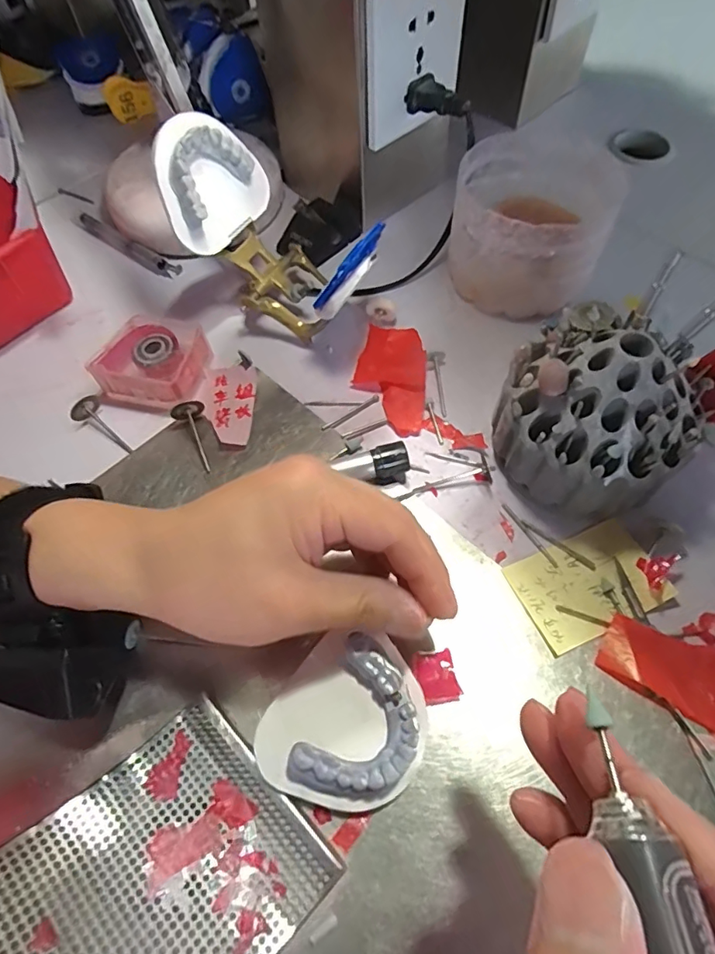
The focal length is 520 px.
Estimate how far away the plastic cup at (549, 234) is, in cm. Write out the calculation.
Edge pixels: (533, 125), (533, 318)
True size ≈ 13.4 cm
Apparent size = 318 − 125 = 193 px
Distance = focal length × true size / apparent size = 520 × 13.4 / 193 = 36.1 cm
